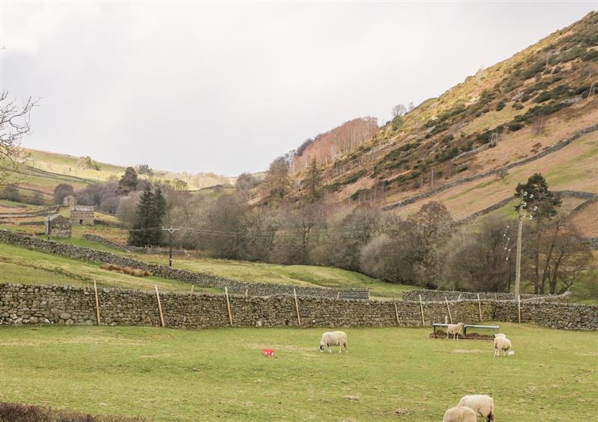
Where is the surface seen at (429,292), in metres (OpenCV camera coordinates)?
(14.68, 9.17, 61.31)

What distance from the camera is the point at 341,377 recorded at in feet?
59.1

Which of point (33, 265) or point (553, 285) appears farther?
point (553, 285)

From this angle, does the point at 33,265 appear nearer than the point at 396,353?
No

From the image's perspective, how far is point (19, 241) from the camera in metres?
56.3

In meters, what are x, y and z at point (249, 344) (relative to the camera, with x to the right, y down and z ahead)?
(-2.30, 6.18, 25.19)

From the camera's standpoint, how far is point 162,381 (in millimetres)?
16641

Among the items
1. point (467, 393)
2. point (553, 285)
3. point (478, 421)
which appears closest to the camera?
point (478, 421)

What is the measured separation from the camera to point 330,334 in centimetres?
2397

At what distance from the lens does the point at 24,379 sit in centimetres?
1551

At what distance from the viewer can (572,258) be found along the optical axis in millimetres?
66000

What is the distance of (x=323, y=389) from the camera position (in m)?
16.2

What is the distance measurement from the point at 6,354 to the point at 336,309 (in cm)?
2157

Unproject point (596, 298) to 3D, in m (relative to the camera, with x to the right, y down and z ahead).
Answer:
(33.38, 9.80, 61.06)

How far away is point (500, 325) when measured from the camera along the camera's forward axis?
41375mm

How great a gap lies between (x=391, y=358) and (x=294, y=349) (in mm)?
4390

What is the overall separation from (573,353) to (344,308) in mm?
14623

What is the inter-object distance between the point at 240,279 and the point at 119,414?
2229 inches

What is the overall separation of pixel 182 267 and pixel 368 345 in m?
51.5

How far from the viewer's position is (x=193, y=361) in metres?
19.3

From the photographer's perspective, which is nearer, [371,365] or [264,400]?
[264,400]

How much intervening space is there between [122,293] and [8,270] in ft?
38.7

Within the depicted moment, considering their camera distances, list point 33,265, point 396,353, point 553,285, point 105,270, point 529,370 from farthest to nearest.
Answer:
point 553,285 → point 105,270 → point 33,265 → point 396,353 → point 529,370
